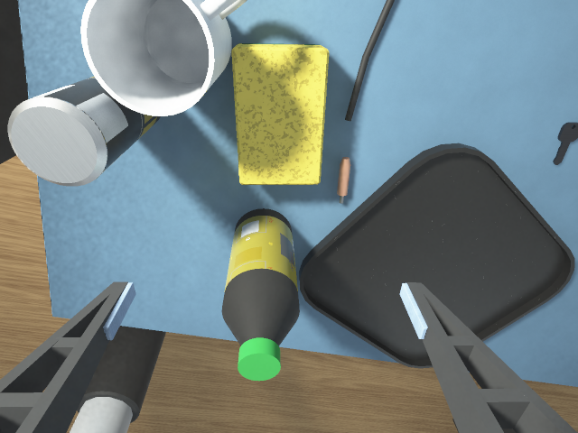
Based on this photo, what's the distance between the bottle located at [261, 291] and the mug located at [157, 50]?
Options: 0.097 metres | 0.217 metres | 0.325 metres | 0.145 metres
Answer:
0.217 metres
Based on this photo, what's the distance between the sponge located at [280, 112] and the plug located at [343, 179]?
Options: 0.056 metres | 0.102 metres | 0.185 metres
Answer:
0.102 metres
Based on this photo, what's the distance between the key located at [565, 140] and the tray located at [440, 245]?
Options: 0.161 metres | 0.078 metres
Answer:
0.161 metres
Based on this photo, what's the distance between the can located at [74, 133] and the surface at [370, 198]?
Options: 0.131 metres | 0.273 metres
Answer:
0.273 metres
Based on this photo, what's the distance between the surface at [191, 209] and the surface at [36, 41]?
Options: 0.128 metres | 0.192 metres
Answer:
0.192 metres
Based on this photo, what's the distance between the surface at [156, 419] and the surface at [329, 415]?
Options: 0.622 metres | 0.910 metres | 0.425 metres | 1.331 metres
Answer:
0.910 metres
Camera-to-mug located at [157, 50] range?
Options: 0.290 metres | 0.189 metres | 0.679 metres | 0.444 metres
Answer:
0.290 metres
